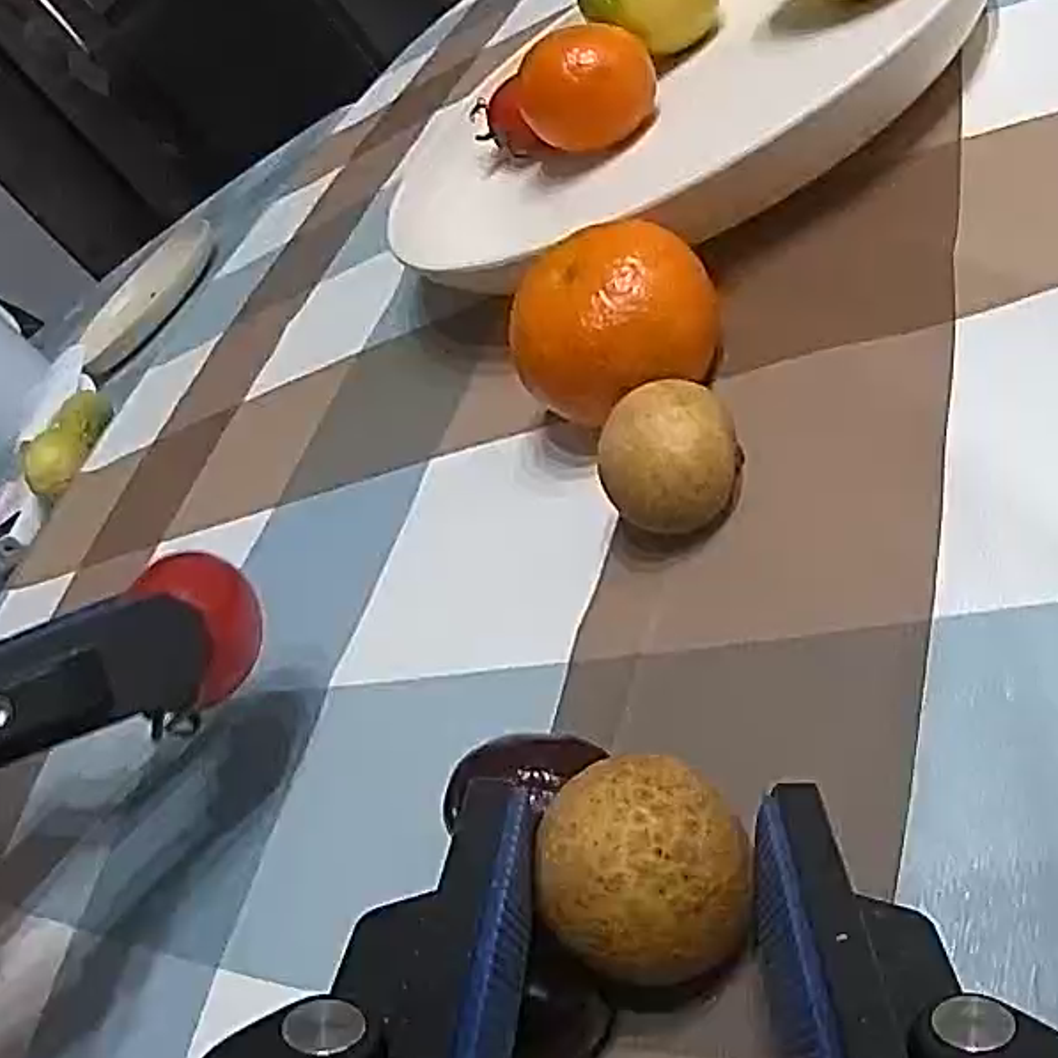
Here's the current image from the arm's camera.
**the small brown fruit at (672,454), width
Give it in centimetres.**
I'd say 2.3 centimetres.

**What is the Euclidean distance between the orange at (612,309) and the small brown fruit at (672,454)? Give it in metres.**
Approximately 0.037 metres.

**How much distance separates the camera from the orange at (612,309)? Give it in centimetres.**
Roughly 19.6 centimetres.

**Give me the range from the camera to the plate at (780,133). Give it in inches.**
Close to 8.1 inches.

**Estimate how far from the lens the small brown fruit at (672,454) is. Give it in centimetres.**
Somewhere near 17.5 centimetres.

